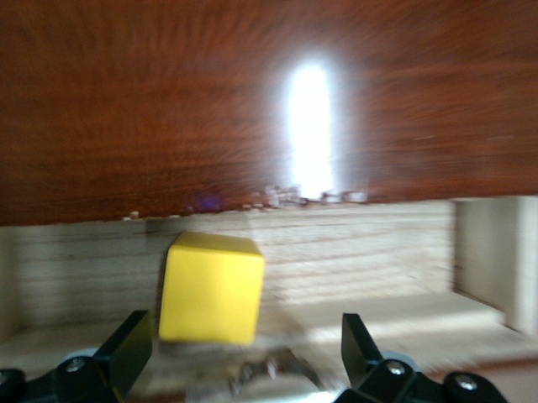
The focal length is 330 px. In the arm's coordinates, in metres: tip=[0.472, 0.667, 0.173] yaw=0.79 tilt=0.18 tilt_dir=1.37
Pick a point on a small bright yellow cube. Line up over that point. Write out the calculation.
Small bright yellow cube: pixel (213, 274)
Spot straight below the gripper: (245, 304)
Offset right in the picture ≈ -0.018 m
Offset up in the picture ≈ 0.019 m
Picture right, in the arm's axes = (cos(yaw), sin(yaw)) = (cos(0.79), sin(0.79)) = (0.704, 0.710)
Picture up, in the arm's axes = (-sin(yaw), cos(yaw)) = (-0.710, 0.704)
Move = offset right · picture right + offset up · picture up = -0.018 · (0.704, 0.710) + 0.019 · (-0.710, 0.704) = (-0.026, 0.001) m
New position = tip + move = (0.472, 0.667) + (-0.026, 0.001) = (0.446, 0.668) m
Length of the move = √((-0.026)² + 0.001²) = 0.026 m
Lined up before the move (within 0.02 m)? 0.026 ≥ 0.02, so no
